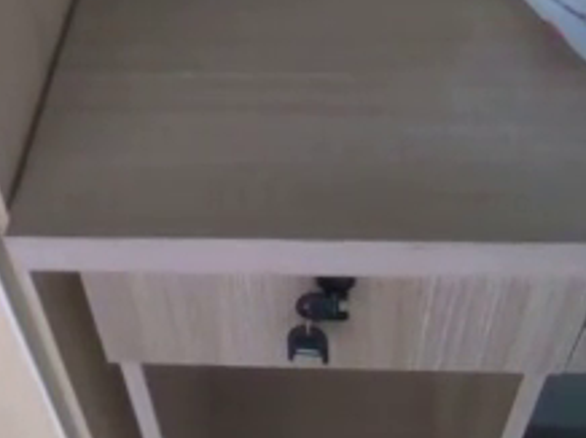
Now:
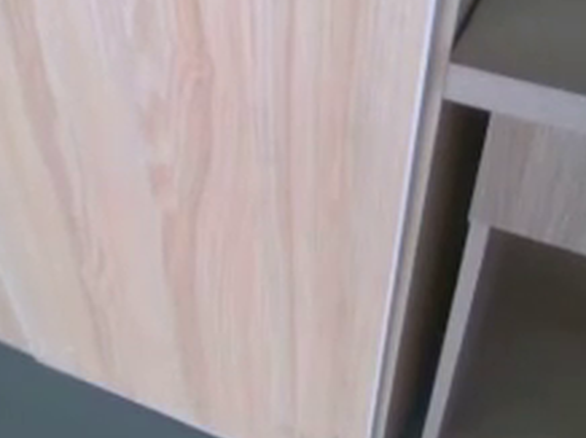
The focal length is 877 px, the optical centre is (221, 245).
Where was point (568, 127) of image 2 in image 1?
[151, 269]
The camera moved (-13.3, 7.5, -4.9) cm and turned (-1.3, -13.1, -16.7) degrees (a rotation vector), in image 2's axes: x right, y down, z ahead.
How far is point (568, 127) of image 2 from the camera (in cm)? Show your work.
In image 1: (151, 269)
Lens distortion: small
With the camera's turn undone = (151, 269) rotated by (1.3, 13.1, 16.7) degrees = (349, 257)
Shift in x = 349 − 568 = -219 px
Pixels from centre = 349 − 221 = 128 px
Depth = (focal length × move right − pixels from centre × move ahead) / shift = (877 × (-13.3) − 128 × (-4.9)) / (-219) = (-11664.1 − (-627.2)) / (-219) = -11036.9 / (-219) = 50.4 cm
